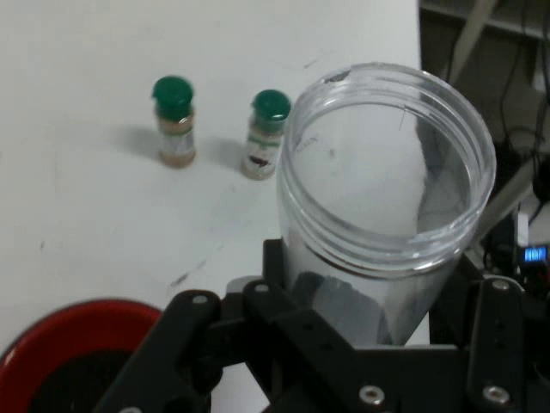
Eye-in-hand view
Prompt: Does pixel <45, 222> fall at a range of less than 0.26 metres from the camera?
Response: no

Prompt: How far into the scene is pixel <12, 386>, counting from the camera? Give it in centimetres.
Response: 37.3 centimetres

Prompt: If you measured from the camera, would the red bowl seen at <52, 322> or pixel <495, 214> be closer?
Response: the red bowl seen at <52, 322>

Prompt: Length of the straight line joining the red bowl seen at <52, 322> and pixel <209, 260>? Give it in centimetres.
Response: 15.1 centimetres

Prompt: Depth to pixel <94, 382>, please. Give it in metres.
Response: 0.401 metres

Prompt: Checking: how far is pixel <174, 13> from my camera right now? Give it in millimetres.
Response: 665 millimetres

